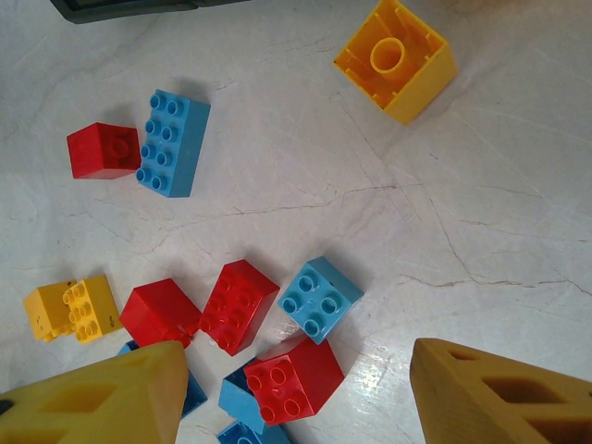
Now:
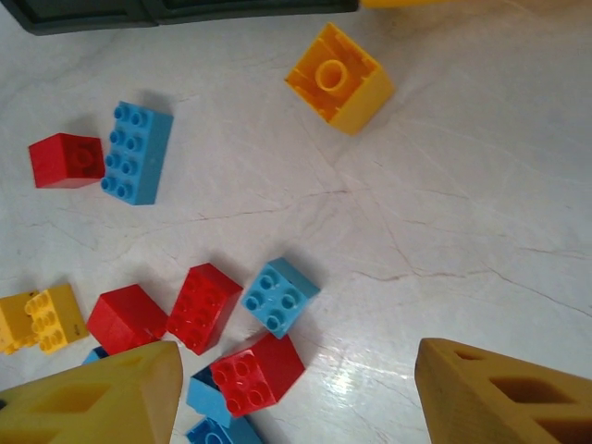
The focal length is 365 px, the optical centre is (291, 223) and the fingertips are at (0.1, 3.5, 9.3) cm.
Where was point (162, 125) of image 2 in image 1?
[198, 114]
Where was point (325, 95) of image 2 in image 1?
[379, 78]
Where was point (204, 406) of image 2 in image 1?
[237, 410]
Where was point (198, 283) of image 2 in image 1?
[232, 281]
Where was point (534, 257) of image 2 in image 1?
out of view
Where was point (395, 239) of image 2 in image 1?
[451, 241]
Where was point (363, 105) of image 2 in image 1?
[422, 90]
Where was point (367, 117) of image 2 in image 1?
[424, 104]
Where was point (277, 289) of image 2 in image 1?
[318, 291]
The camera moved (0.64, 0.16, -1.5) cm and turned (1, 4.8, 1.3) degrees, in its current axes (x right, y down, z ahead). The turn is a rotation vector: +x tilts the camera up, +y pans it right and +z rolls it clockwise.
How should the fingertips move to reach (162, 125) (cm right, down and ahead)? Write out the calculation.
Same point in image 1: (198, 114)
Lens distortion: small
Corrected for the turn = (198, 114) rotated by (-1, -4.8, -1.3) degrees = (163, 121)
Shift in y = 121 - 125 = -4 px, too small to triangulate
Depth ~ 23.9 cm
Right of the camera = (x - centre x) * depth / focal length = (162 - 291) * 23.9 / 365 = -8.4 cm
Down from the camera = (y - centre y) * depth / focal length = (125 - 223) * 23.9 / 365 = -6.4 cm
From the fingertips = (right, down, depth) - fingertips = (-8.4, -6.4, 23.9) - (0.1, 3.5, 9.3) = (-8.5, -9.9, 14.6) cm
Between the fingers? no
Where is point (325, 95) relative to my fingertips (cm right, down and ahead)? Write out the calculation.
Same point in image 1: (379, 78)
Lens distortion: small
Corrected for the turn = (379, 78) rotated by (-1, -4.8, -1.3) degrees = (344, 86)
Shift in x = 344 - 325 = 19 px
Pixels from centre = 344 - 291 = 53 px
Depth = (focal length * move right - pixels from centre * move ahead) / shift = (365 * 0.64 - 53 * (-1.5)) / 19 = (233.6 - (-79.5)) / 19 = 313.1 / 19 = 16.5 cm
Right of the camera = (x - centre x) * depth / focal length = (325 - 291) * 16.5 / 365 = 1.5 cm
Down from the camera = (y - centre y) * depth / focal length = (95 - 223) * 16.5 / 365 = -5.8 cm
From the fingertips = (right, down, depth) - fingertips = (1.5, -5.8, 16.5) - (0.1, 3.5, 9.3) = (1.4, -9.3, 7.2) cm
Between the fingers? no
